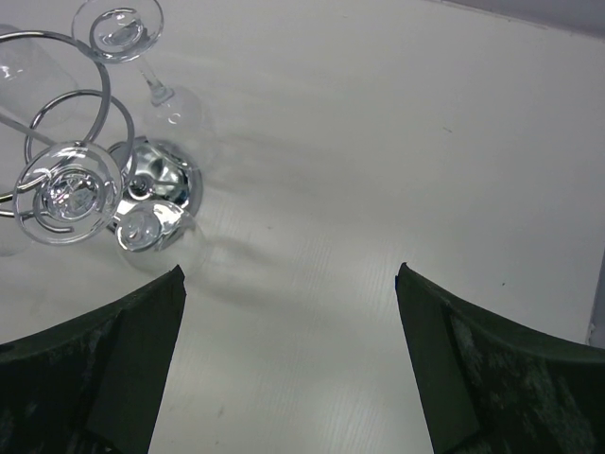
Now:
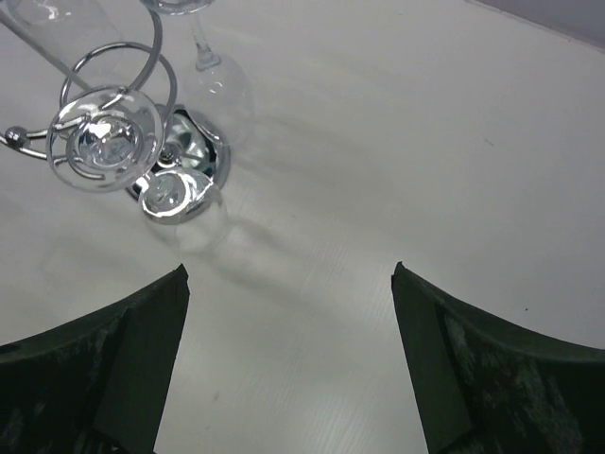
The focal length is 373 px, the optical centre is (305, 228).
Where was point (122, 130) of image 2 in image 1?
[82, 182]
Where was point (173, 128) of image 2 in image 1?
[144, 157]
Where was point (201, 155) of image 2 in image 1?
[175, 179]
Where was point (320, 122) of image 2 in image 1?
[283, 133]
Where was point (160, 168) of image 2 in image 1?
[134, 201]
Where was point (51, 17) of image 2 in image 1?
[6, 76]
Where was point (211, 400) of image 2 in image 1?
[217, 415]
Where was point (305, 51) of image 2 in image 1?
[259, 66]
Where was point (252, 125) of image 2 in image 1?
[218, 145]
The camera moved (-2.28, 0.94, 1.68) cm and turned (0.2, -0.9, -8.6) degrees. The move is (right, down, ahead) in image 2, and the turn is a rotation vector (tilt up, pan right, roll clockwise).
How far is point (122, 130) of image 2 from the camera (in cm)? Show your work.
Match in image 1: (82, 182)
Lens distortion: small
Corrected for the turn = (82, 182) rotated by (-0.2, 0.9, 8.6) degrees = (99, 152)
Shift in x = 99 − 122 = -23 px
Pixels from centre = 99 − 305 = -206 px
Depth = (focal length × move right − pixels from centre × move ahead) ÷ shift = (373 × (-2.28) − (-206) × 1.68) ÷ (-23) = (-850.44 − (-346.08)) ÷ (-23) = -504.36 ÷ (-23) = 21.9 cm
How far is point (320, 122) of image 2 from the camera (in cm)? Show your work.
Match in image 1: (283, 133)
Lens distortion: small
Corrected for the turn = (283, 133) rotated by (-0.2, 0.9, 8.6) degrees = (303, 133)
Shift in x = 303 − 320 = -17 px
Pixels from centre = 303 − 305 = -2 px
Depth = (focal length × move right − pixels from centre × move ahead) ÷ shift = (373 × (-2.28) − (-2) × 1.68) ÷ (-17) = (-850.44 − (-3.36)) ÷ (-17) = -847.08 ÷ (-17) = 49.8 cm
